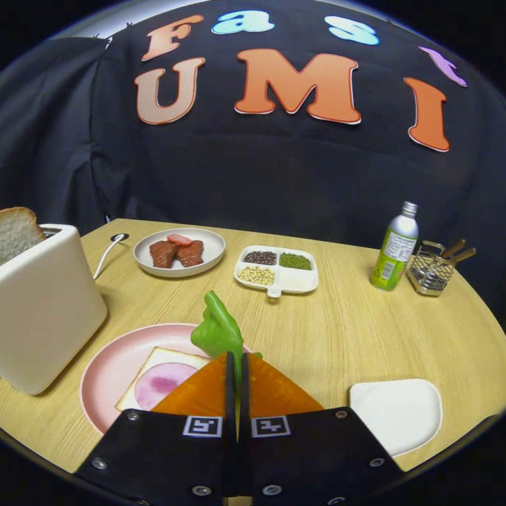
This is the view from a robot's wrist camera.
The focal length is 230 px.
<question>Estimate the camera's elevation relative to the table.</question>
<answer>268 millimeters.</answer>
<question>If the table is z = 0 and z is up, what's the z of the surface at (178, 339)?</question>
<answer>26 millimeters.</answer>
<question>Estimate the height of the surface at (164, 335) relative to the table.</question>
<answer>33 millimeters.</answer>
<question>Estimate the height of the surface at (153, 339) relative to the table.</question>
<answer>32 millimeters.</answer>
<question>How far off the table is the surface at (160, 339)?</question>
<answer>30 millimeters.</answer>
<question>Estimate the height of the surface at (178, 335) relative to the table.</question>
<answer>29 millimeters.</answer>
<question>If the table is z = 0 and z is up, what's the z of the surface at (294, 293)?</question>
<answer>0 millimeters.</answer>
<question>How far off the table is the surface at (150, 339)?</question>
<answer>34 millimeters.</answer>
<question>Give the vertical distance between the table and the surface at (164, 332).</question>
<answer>38 millimeters.</answer>
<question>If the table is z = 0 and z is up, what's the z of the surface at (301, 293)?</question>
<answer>0 millimeters.</answer>
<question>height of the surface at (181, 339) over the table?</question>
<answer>25 millimeters.</answer>
